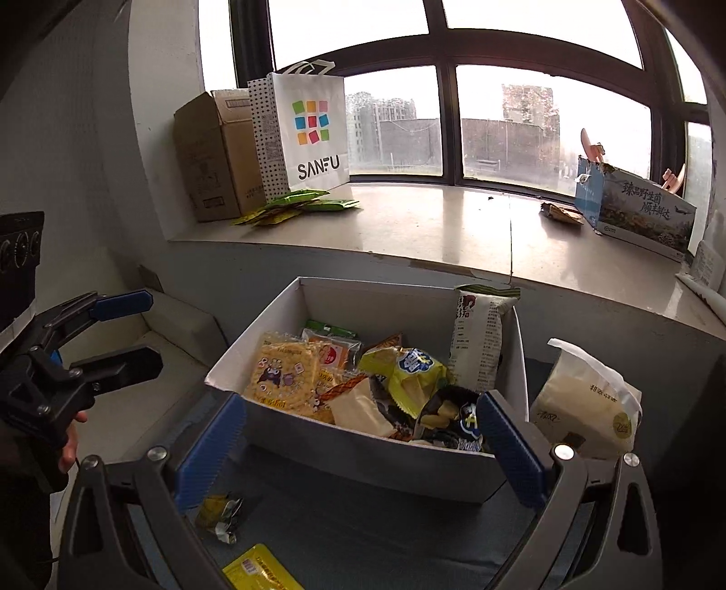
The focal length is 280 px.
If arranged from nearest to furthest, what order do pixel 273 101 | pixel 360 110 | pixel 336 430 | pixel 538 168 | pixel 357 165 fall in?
pixel 336 430 < pixel 273 101 < pixel 538 168 < pixel 360 110 < pixel 357 165

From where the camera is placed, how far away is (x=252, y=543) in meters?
0.202

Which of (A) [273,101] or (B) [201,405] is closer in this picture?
(B) [201,405]

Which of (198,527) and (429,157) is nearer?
(198,527)

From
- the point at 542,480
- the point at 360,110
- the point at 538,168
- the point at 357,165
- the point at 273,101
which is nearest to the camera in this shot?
the point at 542,480

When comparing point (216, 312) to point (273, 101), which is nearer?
point (273, 101)

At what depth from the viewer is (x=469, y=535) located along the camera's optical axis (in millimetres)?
192

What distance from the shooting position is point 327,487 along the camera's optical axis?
10.15 inches

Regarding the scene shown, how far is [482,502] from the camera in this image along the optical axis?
0.709ft

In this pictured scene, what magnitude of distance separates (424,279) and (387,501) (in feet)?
0.942

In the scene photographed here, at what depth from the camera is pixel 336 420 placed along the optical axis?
0.859 ft

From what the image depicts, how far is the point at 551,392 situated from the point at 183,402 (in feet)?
2.951

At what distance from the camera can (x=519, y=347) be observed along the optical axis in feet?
0.767

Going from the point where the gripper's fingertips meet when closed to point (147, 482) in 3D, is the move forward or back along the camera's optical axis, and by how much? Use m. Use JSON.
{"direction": "back", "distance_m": 0.080}

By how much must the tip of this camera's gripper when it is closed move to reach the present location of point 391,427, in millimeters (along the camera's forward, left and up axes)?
(118, -31, -71)

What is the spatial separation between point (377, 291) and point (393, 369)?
11.2 centimetres

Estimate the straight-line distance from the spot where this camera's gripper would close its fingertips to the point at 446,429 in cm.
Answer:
11.9

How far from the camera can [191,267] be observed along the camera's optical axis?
0.700 metres

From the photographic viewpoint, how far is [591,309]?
0.893 ft

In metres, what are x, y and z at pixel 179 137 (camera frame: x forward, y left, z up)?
(0.593, 0.541, 0.537)

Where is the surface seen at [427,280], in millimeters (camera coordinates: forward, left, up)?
(381, -98, 47)

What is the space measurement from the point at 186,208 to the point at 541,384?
1.018 m

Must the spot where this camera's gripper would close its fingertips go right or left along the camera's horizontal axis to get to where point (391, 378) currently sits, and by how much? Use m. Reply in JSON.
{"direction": "right", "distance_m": 0.033}

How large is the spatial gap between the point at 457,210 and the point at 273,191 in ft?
1.691

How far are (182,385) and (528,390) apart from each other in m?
0.915

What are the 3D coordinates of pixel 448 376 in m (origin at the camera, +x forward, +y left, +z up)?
(0.281, -0.096, -0.067)

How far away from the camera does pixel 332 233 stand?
496 mm
